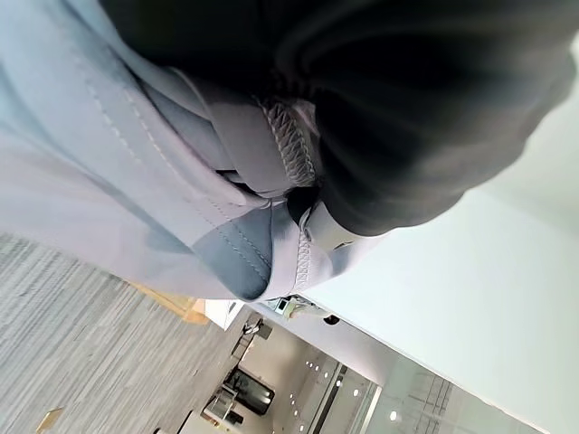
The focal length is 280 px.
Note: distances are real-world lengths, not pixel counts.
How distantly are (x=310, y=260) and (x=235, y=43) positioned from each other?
0.074 meters

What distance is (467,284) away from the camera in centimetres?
109.6

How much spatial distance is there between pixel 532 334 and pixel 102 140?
1355 mm

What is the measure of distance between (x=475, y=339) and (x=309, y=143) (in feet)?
4.009

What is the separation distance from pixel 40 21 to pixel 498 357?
1.319 m

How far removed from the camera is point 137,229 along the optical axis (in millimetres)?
90

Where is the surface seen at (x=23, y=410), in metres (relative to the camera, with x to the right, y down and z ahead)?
(-1.063, 0.692, 1.088)

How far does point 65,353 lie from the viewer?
114.9cm

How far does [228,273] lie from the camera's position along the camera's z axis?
0.101 metres

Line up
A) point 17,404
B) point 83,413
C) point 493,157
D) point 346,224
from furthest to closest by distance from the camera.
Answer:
point 83,413, point 17,404, point 346,224, point 493,157

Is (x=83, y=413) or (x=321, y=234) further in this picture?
(x=83, y=413)

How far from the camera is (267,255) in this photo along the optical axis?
103 millimetres

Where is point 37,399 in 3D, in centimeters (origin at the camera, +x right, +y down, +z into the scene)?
(-104.4, 67.2, 113.3)

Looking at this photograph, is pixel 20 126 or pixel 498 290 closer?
pixel 20 126

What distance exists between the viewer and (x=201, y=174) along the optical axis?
0.083m

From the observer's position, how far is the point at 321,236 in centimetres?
10.5

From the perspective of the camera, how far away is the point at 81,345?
47.87 inches

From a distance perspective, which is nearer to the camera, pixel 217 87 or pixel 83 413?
pixel 217 87

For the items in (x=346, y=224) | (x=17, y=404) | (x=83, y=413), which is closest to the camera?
(x=346, y=224)

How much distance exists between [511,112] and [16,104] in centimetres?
11.1

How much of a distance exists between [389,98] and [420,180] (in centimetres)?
2.1

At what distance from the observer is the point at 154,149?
0.078 metres

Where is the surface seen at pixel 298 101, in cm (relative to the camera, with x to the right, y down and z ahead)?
(0.1, -3.6, 7.8)
